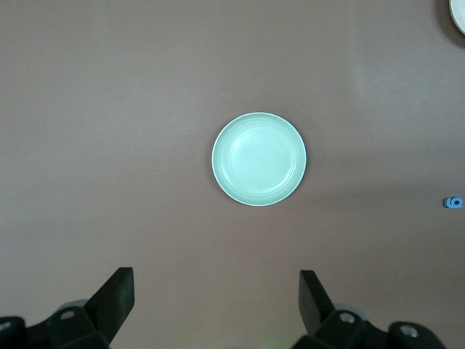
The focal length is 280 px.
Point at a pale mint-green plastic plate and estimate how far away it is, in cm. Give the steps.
Location: (259, 156)
Opposite edges: (212, 158), (306, 158)
Apparent size = 306 − 212 = 94 px
True size ≈ 19.9 cm
Depth = focal length × true size / apparent size = 280 × 19.9 / 94 = 59.3 cm
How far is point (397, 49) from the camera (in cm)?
57.2
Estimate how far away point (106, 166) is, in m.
0.64
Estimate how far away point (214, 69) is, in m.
0.60
